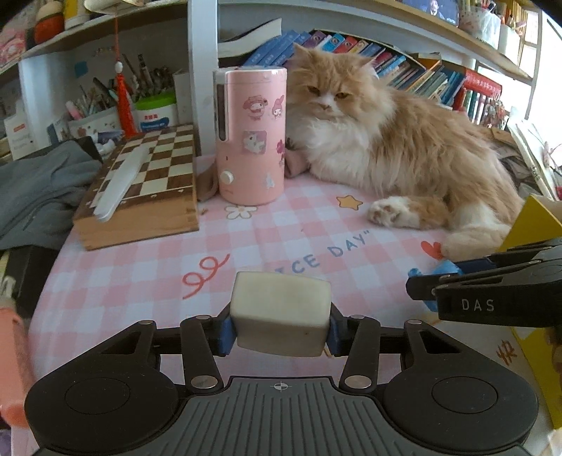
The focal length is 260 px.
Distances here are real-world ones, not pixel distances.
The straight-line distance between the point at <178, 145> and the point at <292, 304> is 33.1 cm.
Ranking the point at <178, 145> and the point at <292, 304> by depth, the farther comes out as the point at <178, 145>.
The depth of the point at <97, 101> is 42.7 cm.
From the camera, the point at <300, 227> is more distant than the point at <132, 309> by 9.2 cm.
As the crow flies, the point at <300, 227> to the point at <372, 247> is 8.1 cm.
